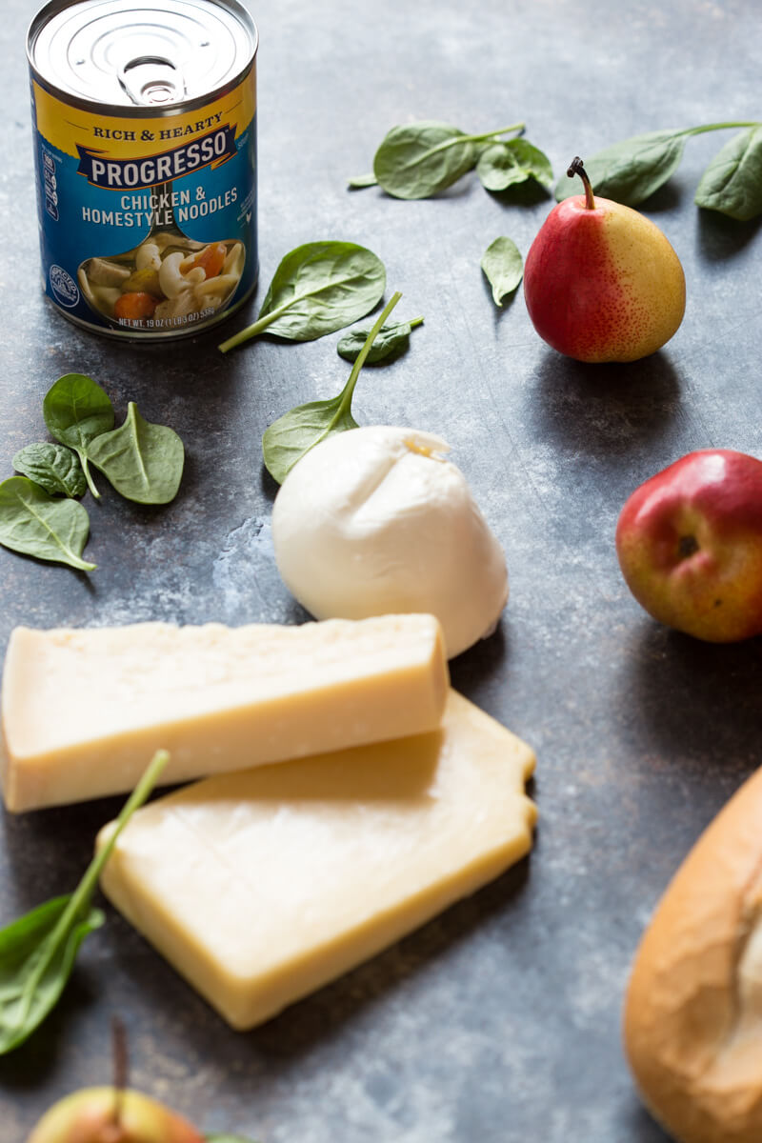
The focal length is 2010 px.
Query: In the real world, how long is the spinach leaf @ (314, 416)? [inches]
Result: ~3.0 in
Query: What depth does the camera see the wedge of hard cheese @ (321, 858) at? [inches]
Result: ~22.4 in
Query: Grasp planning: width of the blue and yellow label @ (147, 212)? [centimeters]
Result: ~7.6 cm
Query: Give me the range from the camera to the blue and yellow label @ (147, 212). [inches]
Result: ~27.2 in
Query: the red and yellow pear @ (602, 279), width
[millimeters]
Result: ~57 mm
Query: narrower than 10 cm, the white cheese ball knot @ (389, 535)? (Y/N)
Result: Y
